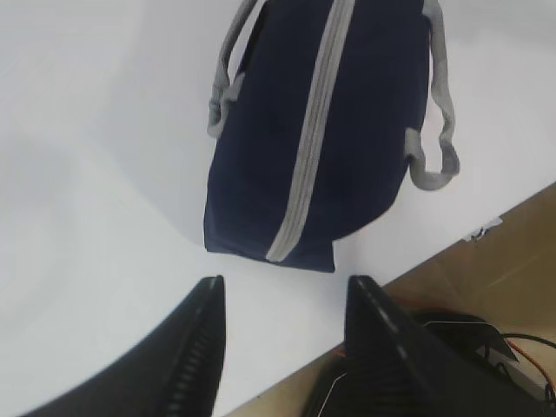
> How far into the scene is point 418,293, counting from the camera (cm)?
Around 117.3 cm.
> What depth would a depth sensor at the camera report for point 514,399 (cm)?
Around 6.5 cm.
> distance from camera to point 311,335 (cm)?
Around 42.8 cm.
> am i right that point 492,109 is further from camera than point 11,285
(yes/no)
Yes.
